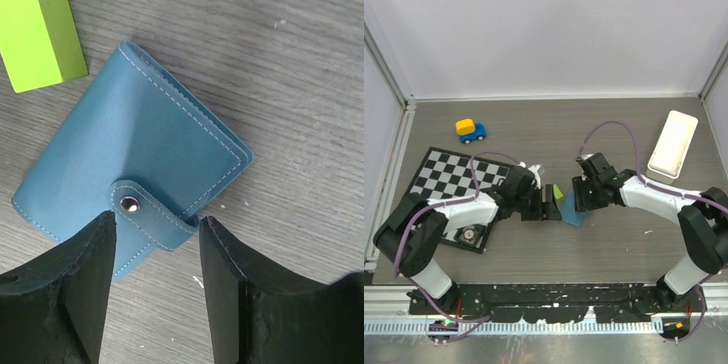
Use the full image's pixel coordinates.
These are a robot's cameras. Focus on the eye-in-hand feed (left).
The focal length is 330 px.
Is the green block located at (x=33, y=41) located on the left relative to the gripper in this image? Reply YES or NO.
YES.
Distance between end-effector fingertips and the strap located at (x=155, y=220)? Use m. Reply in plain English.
From the fingertips, the distance to the strap located at (x=155, y=220) comes to 0.007 metres.
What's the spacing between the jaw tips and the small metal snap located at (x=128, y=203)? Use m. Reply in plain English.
The distance separating the small metal snap located at (x=128, y=203) from the fingertips is 0.016 metres.
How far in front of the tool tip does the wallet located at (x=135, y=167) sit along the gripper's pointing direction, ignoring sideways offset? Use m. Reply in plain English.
Only counting the approach direction, the wallet located at (x=135, y=167) is forward of the fingertip plane by 0.019 metres.
